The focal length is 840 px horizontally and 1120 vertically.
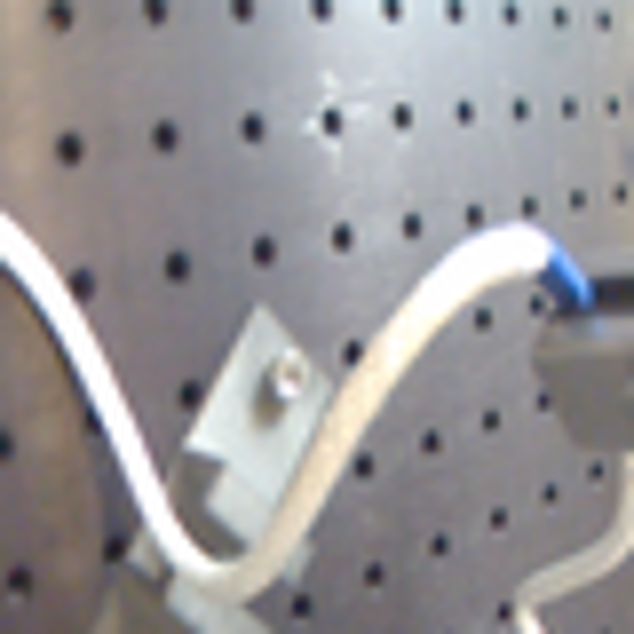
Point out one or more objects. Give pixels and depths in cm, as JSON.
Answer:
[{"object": "small metal bracket", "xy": [225, 495], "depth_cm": 18.1}]

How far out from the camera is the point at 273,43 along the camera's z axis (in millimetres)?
219

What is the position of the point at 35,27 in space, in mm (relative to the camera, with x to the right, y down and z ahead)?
(-67, -51, 186)

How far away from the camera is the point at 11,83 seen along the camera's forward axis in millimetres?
183

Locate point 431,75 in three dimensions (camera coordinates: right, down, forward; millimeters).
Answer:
(34, -55, 246)

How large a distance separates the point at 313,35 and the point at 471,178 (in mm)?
63

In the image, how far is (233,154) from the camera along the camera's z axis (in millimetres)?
213

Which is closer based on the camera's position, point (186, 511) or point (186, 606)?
point (186, 606)

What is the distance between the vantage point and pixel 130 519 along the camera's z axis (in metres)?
0.198

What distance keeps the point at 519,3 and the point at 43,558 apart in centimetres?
19.6

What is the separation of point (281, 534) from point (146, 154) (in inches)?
3.49

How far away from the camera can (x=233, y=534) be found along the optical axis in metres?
0.184

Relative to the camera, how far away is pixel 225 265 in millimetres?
212

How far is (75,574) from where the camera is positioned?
0.191m

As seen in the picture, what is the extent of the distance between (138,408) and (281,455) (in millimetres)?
39

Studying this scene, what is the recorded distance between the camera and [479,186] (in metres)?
0.256

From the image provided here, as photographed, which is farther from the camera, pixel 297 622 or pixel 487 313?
pixel 487 313

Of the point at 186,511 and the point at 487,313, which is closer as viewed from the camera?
the point at 186,511
